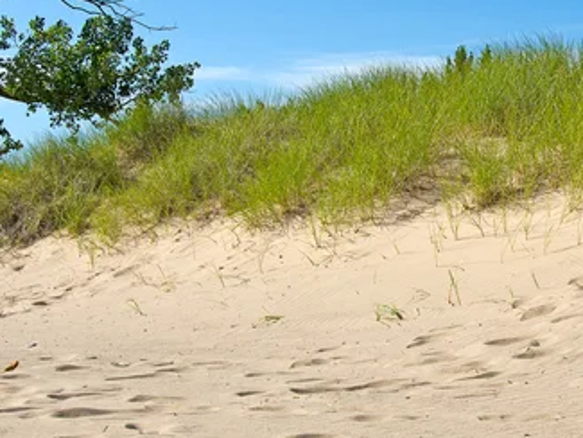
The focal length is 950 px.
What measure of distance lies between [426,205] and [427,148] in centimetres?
63

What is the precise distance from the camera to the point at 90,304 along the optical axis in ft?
26.4

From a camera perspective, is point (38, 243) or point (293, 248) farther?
point (38, 243)

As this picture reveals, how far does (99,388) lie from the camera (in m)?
4.69

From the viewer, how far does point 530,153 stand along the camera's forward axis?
734cm

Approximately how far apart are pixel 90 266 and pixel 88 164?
6.71ft

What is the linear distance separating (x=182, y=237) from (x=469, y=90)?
2965 mm

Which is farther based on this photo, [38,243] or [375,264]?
[38,243]

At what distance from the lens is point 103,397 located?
442 centimetres

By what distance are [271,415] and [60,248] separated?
6.41 meters

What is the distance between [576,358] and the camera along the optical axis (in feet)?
14.4

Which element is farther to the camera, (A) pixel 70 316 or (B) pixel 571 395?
(A) pixel 70 316

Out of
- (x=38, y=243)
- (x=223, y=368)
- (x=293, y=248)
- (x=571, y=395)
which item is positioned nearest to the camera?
(x=571, y=395)

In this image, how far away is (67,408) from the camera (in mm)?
4135

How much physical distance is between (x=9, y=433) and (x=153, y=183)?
5.88 meters

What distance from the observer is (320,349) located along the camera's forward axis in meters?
5.53

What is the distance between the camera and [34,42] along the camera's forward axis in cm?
1423

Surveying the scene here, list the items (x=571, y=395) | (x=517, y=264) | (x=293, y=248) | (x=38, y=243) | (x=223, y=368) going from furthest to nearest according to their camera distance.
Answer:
(x=38, y=243)
(x=293, y=248)
(x=517, y=264)
(x=223, y=368)
(x=571, y=395)

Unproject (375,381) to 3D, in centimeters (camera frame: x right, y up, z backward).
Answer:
(40, -76, -448)

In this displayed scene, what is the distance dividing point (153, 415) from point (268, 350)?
1.80 meters

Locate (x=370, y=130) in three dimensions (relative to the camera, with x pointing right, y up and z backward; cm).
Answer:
(72, 82, -868)

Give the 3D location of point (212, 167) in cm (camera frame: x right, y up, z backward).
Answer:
(-76, 50, -935)

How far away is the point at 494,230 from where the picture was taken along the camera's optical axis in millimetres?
6855
